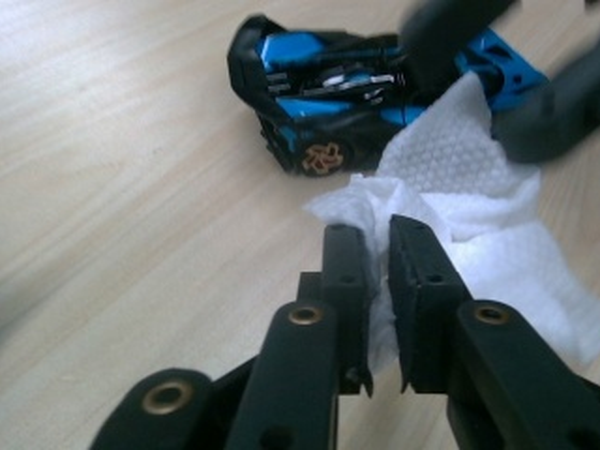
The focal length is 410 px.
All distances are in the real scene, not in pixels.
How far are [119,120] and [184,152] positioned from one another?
0.118ft

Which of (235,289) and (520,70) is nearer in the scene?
(235,289)

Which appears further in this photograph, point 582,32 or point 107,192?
point 582,32

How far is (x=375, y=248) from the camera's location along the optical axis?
0.097 m

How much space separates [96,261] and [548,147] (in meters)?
0.146

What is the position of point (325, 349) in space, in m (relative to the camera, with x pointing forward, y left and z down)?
(0.061, -0.004, 0.019)

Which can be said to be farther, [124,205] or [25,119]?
[25,119]

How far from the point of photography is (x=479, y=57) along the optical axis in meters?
0.182

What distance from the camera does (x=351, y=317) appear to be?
75 mm

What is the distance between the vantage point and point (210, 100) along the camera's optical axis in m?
0.196

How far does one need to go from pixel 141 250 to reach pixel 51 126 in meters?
0.078

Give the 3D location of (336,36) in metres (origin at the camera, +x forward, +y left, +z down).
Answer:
(0.179, -0.016, -0.083)

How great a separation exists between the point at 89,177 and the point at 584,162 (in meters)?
0.219

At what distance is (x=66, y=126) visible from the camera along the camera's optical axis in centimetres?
18.3

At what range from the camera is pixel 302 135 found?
14.8 centimetres

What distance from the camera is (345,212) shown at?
101mm

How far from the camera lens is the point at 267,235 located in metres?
0.155

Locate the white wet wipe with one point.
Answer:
(462, 254)
